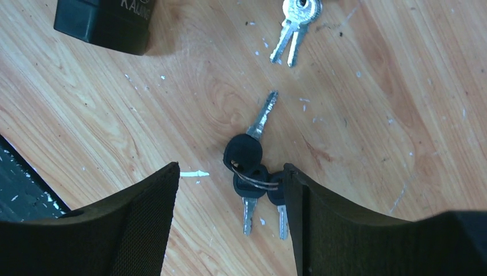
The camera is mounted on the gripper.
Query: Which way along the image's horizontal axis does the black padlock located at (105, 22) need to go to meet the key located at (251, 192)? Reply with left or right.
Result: right
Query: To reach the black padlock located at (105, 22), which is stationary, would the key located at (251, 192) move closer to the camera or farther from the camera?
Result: closer
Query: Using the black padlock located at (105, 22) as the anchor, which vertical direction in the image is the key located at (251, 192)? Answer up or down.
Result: down
